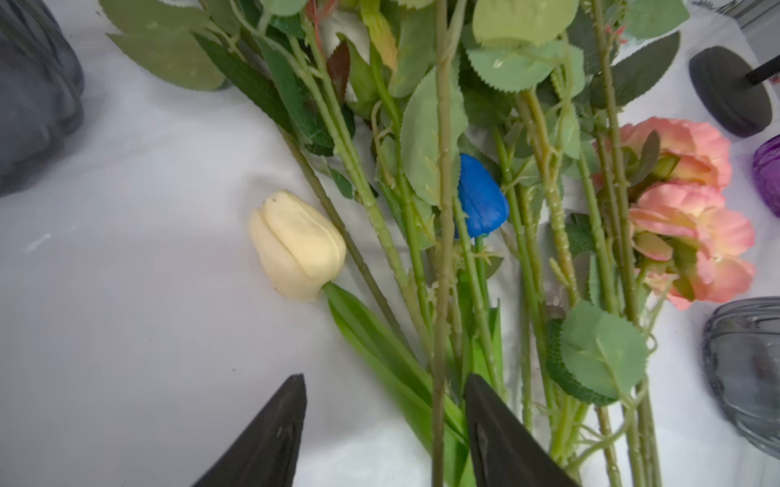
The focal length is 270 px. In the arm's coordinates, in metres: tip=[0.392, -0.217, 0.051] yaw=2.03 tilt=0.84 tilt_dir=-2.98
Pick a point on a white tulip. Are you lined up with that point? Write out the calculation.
White tulip: pixel (296, 247)
Going straight down, the gripper lands at: (363, 378)
Gap right in the picture: about -0.035 m
Gap up in the picture: about 0.046 m
Picture right, in the arm's axes = (cos(yaw), sin(yaw)) = (cos(2.03), sin(2.03)) = (-0.443, 0.896)
Picture up, in the arm's axes = (-sin(yaw), cos(yaw)) = (-0.896, -0.443)
Move = gap right * picture right + gap up * picture up = -0.035 * (-0.443, 0.896) + 0.046 * (-0.896, -0.443) = (-0.026, -0.052) m
New position = tip + move = (0.392, -0.217) + (-0.026, -0.052) = (0.366, -0.269) m
Length of the move = sqrt((-0.026)^2 + (-0.052)^2) = 0.058 m
Lined up (within 0.02 m)? 0.058 >= 0.02, so no
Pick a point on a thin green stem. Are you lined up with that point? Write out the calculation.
Thin green stem: pixel (439, 371)
Going straight down, the gripper lands at: (363, 378)
Gap right in the picture: about 0.016 m
Gap up in the picture: about 0.007 m
Picture right, in the arm's axes = (cos(yaw), sin(yaw)) = (cos(2.03), sin(2.03)) = (-0.443, 0.896)
Picture up, in the arm's axes = (-sin(yaw), cos(yaw)) = (-0.896, -0.443)
Move = gap right * picture right + gap up * picture up = 0.016 * (-0.443, 0.896) + 0.007 * (-0.896, -0.443) = (-0.013, 0.011) m
New position = tip + move = (0.392, -0.217) + (-0.013, 0.011) = (0.379, -0.206) m
Length of the move = sqrt((-0.013)^2 + 0.011^2) = 0.017 m
Lined up (within 0.02 m)? 0.017 < 0.02, so yes
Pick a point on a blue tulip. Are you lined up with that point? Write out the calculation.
Blue tulip: pixel (481, 203)
Going straight down, the gripper lands at: (363, 378)
Gap right in the picture: about 0.048 m
Gap up in the picture: about 0.074 m
Picture right, in the arm's axes = (cos(yaw), sin(yaw)) = (cos(2.03), sin(2.03)) = (-0.443, 0.896)
Picture up, in the arm's axes = (-sin(yaw), cos(yaw)) = (-0.896, -0.443)
Move = gap right * picture right + gap up * picture up = 0.048 * (-0.443, 0.896) + 0.074 * (-0.896, -0.443) = (-0.088, 0.010) m
New position = tip + move = (0.392, -0.217) + (-0.088, 0.010) = (0.304, -0.207) m
Length of the move = sqrt((-0.088)^2 + 0.010^2) = 0.089 m
Lined up (within 0.02 m)? 0.089 >= 0.02, so no
